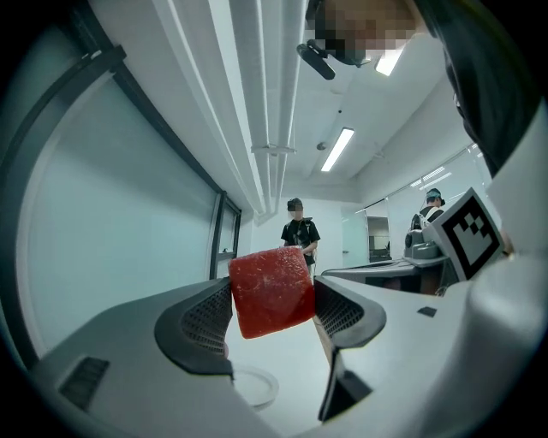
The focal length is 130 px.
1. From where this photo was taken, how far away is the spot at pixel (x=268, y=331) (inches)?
Close to 3.7 in.
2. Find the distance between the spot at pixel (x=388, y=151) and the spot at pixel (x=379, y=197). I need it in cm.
Approximately 120.2 cm.
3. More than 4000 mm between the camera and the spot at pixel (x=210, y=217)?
No.
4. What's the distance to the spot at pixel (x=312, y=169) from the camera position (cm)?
Around 364.4 cm.
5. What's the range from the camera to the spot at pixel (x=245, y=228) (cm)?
247.9 cm, roughly.
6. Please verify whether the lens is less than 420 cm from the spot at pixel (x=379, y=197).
Yes.
